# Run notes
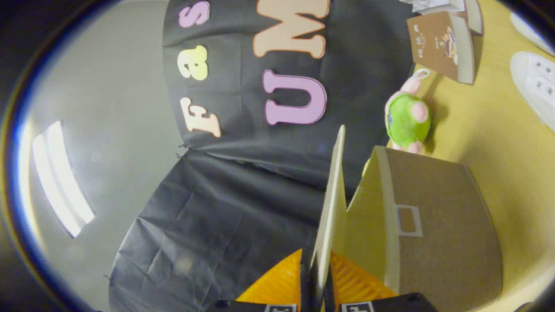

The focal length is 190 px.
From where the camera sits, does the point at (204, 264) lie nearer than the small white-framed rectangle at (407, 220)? No
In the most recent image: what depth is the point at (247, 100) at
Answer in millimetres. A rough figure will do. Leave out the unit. 1008
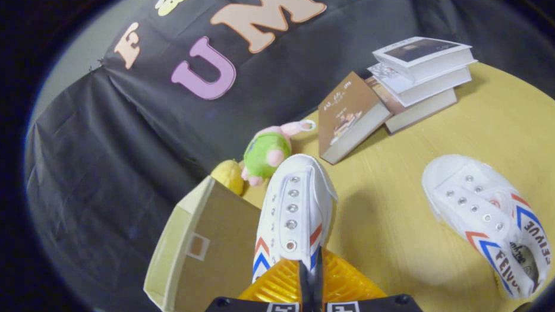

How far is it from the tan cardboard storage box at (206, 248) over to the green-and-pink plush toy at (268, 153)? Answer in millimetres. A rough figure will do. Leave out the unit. 283
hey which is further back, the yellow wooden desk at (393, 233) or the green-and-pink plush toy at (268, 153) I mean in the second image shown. green-and-pink plush toy
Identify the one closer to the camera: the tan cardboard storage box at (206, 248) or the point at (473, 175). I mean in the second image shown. point at (473, 175)
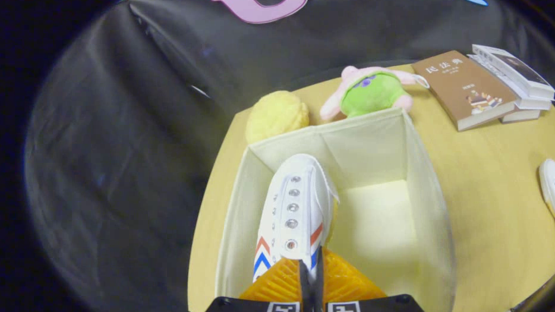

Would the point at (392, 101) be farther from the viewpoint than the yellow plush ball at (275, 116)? No
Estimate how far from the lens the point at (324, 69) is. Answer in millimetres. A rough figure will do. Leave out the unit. 707
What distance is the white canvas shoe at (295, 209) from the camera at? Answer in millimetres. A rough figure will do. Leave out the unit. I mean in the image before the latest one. 145
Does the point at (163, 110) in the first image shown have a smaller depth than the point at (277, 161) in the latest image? No
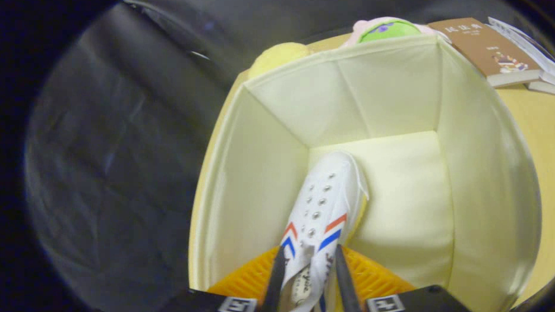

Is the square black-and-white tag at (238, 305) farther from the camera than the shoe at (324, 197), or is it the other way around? shoe
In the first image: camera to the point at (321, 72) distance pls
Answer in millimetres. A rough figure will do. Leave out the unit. 767
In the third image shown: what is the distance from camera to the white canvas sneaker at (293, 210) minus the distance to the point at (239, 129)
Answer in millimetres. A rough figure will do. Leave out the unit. -567
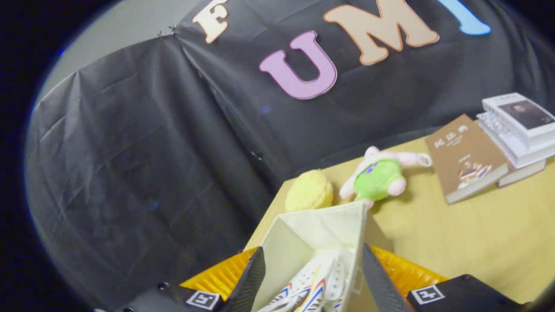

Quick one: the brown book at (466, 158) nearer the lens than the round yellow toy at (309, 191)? Yes
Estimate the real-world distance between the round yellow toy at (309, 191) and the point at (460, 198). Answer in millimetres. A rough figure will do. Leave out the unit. 410
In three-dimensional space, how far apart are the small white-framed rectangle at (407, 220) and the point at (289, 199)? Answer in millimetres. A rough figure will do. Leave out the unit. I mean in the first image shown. 926
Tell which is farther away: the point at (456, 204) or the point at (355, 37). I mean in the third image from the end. point at (355, 37)
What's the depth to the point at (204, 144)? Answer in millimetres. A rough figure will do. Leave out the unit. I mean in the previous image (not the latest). 744
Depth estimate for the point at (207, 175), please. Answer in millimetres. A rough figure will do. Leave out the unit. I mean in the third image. 808
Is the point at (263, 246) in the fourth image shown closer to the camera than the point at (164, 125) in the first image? Yes
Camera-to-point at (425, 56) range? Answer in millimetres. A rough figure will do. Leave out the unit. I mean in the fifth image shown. 487
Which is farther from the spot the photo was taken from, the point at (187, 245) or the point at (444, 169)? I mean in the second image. point at (187, 245)
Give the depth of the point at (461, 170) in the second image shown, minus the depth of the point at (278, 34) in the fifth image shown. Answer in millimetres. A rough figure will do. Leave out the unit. -563
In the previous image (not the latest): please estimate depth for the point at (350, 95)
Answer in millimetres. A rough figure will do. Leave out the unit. 176
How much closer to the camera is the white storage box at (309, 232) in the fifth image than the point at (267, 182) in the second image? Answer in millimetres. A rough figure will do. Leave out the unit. 152
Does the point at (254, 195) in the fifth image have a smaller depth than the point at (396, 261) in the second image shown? No
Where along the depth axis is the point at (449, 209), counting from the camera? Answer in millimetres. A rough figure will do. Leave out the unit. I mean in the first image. 142
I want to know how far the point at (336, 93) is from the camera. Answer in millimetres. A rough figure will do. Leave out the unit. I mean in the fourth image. 178
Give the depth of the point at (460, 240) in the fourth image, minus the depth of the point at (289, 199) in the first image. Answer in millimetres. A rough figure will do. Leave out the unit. -932
